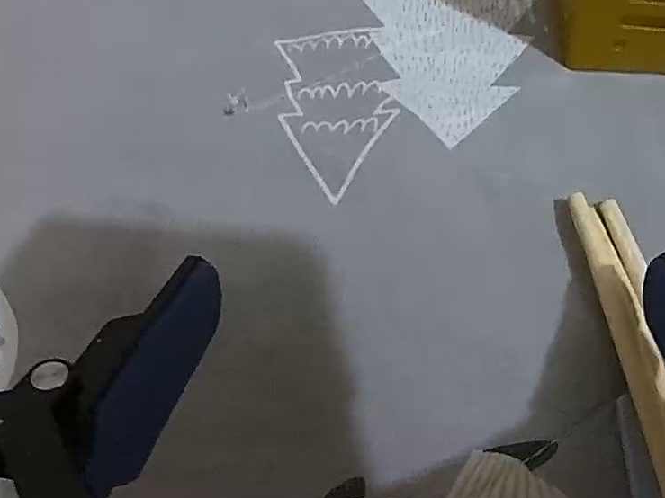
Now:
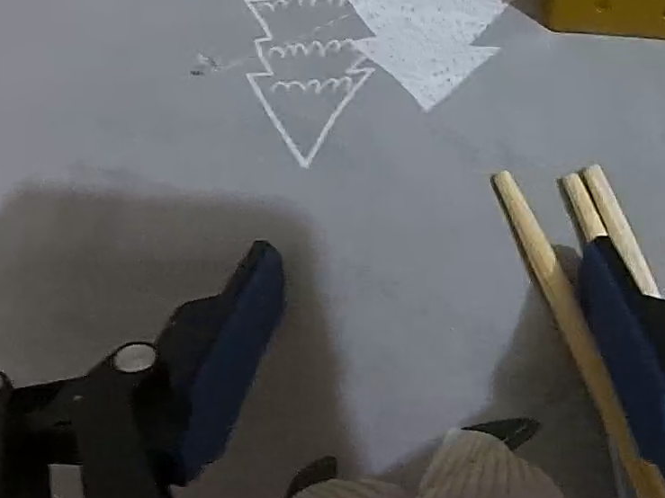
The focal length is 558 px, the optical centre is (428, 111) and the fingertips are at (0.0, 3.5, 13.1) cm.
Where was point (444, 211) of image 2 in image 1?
[468, 245]
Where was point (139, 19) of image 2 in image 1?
[170, 59]
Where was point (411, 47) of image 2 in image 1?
[435, 87]
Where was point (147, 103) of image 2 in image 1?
[178, 142]
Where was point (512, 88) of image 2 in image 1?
[531, 126]
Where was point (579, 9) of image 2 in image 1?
[595, 48]
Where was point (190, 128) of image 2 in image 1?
[222, 166]
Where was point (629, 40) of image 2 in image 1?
[643, 77]
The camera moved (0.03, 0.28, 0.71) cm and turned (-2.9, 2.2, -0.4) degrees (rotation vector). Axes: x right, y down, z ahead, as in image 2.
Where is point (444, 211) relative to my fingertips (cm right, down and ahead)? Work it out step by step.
In image 1: (468, 245)
Lens distortion: small
Without the rotation = (468, 245) rotated by (2.9, -2.2, 0.4) degrees = (445, 215)
Shift in y = 215 - 211 = 4 px, too small to triangulate
Depth ≈ 13.2 cm
Right of the camera = (x - centre x) × depth / focal length = (444 - 428) × 13.2 / 558 = 0.4 cm
Down from the camera = (y - centre y) × depth / focal length = (211 - 111) × 13.2 / 558 = 2.4 cm
Offset = (right, down, depth) - fingertips = (0.4, 2.4, 13.2) - (0.0, 3.5, 13.1) = (0.4, -1.1, 0.1) cm
Is that point where the fingertips would close? maybe
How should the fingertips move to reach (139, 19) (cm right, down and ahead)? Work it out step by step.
In image 1: (170, 59)
Lens distortion: too large to triangulate
Depth ≈ 16.7 cm
Right of the camera ≈ -9.6 cm
Down from the camera ≈ -3.1 cm
Offset = (right, down, depth) - fingertips = (-9.6, -3.1, 16.7) - (0.0, 3.5, 13.1) = (-9.6, -6.6, 3.6) cm
Is that point where the fingertips would close? no
